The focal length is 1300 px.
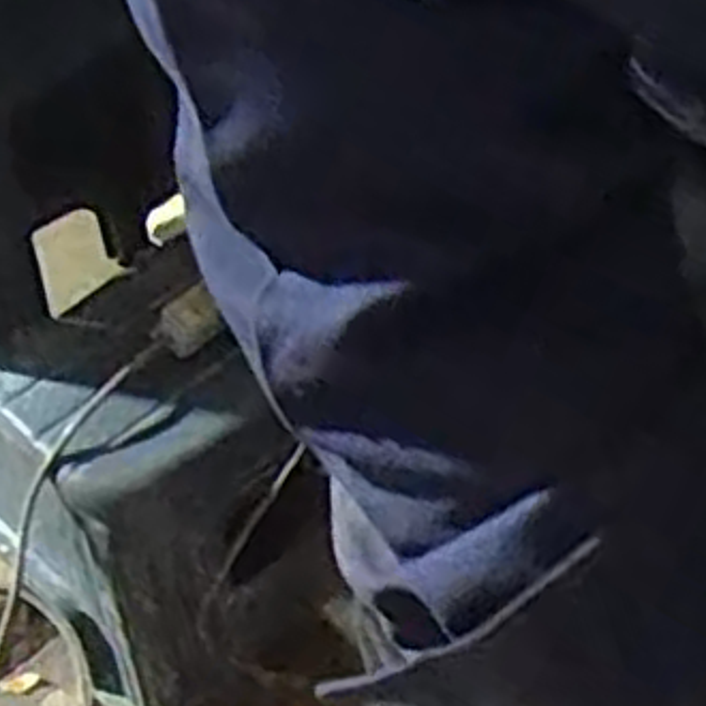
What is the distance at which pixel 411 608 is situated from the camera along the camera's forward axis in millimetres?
351

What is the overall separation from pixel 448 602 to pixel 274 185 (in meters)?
0.118

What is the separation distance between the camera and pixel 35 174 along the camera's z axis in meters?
1.138

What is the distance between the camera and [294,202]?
0.326 m

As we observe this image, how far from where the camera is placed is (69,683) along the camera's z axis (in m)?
1.284

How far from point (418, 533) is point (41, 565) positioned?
0.886 metres

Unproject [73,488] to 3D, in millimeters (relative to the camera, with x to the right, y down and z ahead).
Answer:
(-225, 110, 1042)

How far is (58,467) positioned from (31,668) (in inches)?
13.24

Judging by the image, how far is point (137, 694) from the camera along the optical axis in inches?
47.87

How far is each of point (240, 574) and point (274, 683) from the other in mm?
193

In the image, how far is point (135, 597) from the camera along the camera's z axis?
1100 mm

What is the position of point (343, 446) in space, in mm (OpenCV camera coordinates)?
(-3, 26, 356)

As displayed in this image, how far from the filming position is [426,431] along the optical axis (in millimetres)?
349

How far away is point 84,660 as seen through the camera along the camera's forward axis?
4.007 feet

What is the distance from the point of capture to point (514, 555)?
338 mm

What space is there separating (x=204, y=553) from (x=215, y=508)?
0.043m

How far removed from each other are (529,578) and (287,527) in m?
0.836

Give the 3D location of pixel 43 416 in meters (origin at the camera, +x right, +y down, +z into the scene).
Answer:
(-0.255, 0.052, 1.068)
